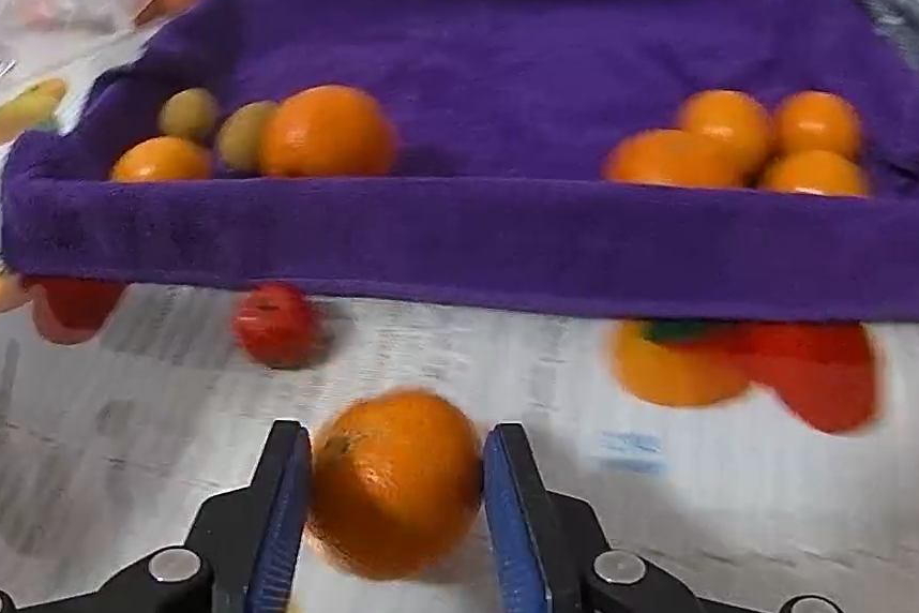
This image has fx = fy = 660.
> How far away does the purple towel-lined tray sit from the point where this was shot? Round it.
about 28 cm
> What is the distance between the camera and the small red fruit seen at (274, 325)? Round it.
about 18 cm
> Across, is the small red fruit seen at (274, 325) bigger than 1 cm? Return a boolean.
true
